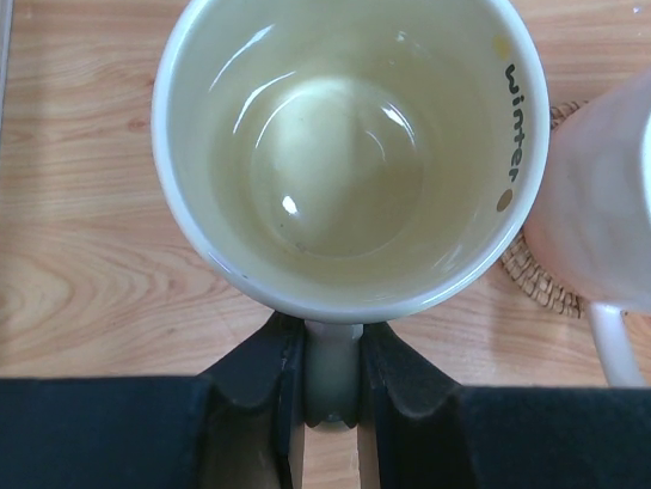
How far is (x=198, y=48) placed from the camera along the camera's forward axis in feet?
0.320

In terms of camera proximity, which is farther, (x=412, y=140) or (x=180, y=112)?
(x=412, y=140)

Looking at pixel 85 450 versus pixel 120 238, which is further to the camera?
pixel 120 238

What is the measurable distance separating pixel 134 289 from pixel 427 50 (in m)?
0.159

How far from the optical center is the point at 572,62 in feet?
0.711

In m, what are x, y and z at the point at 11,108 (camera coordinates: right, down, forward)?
(-0.141, -0.061, 0.211)

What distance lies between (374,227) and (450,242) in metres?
0.033

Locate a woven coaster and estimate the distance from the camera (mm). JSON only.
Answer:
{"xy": [538, 271], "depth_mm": 205}

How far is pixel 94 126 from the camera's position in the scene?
0.211 m

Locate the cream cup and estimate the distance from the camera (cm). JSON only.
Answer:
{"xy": [347, 135], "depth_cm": 13.7}

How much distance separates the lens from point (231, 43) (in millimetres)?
105

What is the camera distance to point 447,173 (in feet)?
0.417

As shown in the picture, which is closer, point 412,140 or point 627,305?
point 412,140

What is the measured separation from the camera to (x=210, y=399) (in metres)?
0.038

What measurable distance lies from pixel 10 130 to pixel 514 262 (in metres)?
0.233

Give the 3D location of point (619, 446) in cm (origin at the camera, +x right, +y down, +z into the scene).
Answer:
(2.0, 1.4, 3.1)

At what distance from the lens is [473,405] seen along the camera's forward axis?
33mm

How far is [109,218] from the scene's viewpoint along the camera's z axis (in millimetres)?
209

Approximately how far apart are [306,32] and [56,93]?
5.98 inches
